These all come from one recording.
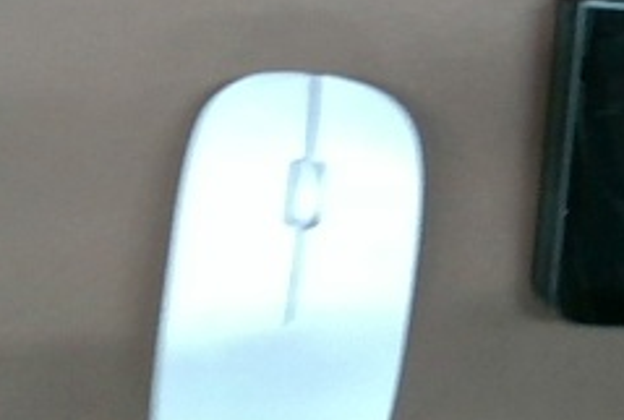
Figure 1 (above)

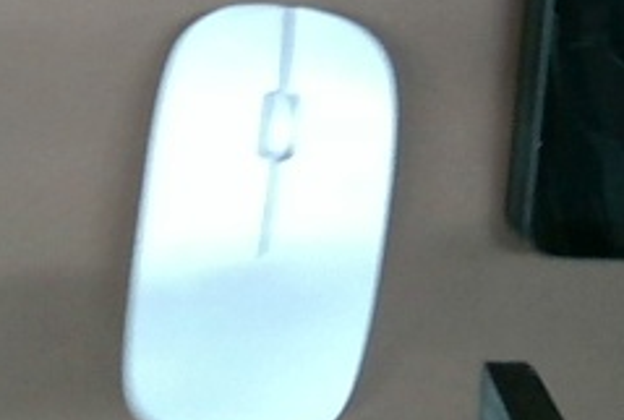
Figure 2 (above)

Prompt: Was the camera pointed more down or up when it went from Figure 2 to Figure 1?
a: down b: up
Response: b

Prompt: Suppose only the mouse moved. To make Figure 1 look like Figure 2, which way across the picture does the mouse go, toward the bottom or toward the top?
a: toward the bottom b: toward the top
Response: b

